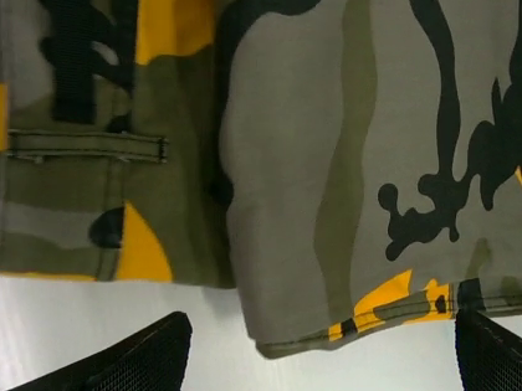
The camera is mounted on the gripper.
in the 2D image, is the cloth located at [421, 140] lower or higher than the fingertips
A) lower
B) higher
B
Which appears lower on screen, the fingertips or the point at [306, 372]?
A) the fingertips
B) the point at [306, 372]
B
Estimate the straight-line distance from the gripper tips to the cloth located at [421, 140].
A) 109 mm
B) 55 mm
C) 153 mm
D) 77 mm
C
